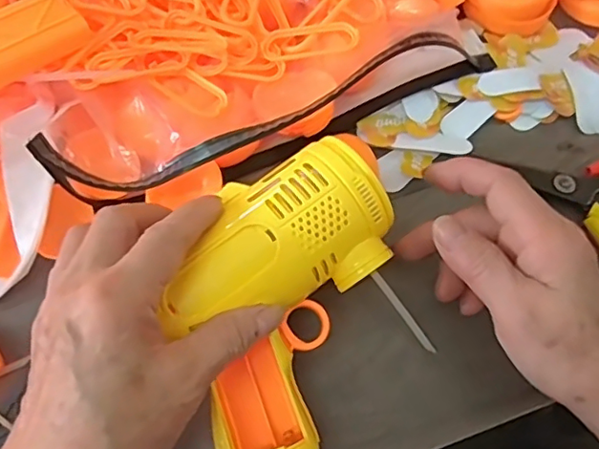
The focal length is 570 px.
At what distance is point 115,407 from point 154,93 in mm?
176

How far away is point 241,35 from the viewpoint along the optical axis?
0.32 metres

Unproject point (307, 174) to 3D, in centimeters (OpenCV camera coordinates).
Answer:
(0.4, -2.3, 26.2)

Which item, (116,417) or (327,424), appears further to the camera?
(327,424)

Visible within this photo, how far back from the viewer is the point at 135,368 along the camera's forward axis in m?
0.20

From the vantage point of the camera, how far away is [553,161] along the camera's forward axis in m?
0.34

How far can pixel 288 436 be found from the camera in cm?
26.6

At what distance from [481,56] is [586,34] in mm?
81

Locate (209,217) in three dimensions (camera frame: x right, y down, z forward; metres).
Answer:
(-0.040, -0.003, 0.250)

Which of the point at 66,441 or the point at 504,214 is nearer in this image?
the point at 66,441

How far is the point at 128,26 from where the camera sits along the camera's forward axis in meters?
0.32

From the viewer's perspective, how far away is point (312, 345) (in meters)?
0.28

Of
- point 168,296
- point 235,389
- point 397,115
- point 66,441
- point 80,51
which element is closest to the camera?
point 66,441

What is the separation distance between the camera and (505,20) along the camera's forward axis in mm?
361

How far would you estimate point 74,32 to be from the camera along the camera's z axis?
0.971ft

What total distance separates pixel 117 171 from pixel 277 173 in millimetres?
88

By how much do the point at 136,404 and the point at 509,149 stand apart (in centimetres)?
26.0

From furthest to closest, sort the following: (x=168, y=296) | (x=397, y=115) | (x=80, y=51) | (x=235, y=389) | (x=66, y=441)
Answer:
(x=397, y=115)
(x=80, y=51)
(x=235, y=389)
(x=168, y=296)
(x=66, y=441)

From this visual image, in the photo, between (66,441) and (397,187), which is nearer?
(66,441)

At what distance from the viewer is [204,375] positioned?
8.58 inches

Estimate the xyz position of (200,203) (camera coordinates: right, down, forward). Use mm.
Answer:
(-44, -10, 253)

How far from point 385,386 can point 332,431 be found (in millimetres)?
36

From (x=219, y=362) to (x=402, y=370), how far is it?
11.4 centimetres
